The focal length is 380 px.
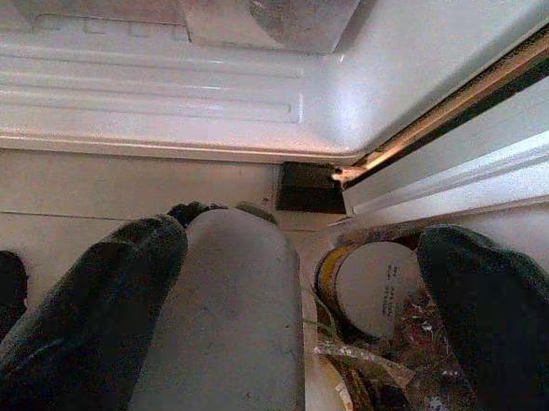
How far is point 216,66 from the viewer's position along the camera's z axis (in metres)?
0.400

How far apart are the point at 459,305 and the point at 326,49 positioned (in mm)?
369

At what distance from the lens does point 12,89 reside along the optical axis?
0.384m

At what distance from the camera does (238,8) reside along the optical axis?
347mm

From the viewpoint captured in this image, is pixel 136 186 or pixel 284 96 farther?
pixel 136 186

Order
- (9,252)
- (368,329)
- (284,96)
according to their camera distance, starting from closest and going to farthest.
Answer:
1. (368,329)
2. (284,96)
3. (9,252)

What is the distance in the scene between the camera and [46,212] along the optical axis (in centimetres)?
52.5

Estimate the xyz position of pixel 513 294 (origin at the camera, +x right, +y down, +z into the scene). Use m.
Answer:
(0.044, 0.016, 0.071)

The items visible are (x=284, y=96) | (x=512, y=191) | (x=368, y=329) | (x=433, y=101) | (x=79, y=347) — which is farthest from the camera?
(x=284, y=96)

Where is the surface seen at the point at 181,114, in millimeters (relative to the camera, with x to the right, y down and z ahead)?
(-97, -95, 391)

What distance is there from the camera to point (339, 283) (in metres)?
0.327

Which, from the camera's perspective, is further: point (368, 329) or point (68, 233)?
point (68, 233)

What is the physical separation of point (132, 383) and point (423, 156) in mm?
219

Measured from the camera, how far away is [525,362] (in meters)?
0.068

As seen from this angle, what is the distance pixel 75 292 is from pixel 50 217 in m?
0.541

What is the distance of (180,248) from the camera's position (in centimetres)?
10.1

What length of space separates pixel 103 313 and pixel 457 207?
184mm

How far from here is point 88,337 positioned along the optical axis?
0.196 ft

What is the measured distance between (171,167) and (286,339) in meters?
0.440

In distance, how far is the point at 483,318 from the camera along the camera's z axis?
0.256 ft

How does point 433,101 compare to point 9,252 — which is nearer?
point 433,101

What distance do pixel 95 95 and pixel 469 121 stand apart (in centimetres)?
35.7

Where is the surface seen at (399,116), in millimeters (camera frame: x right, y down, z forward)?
(94, -67, 285)
